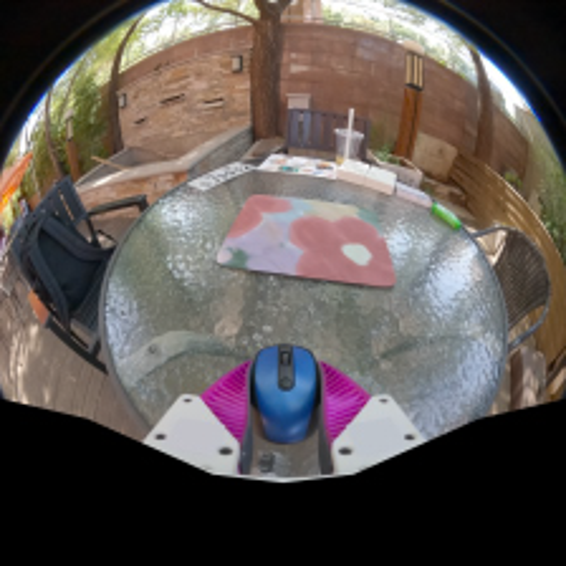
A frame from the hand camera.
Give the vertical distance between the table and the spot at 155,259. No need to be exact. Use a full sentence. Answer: The spot at 155,259 is 0 cm above the table.
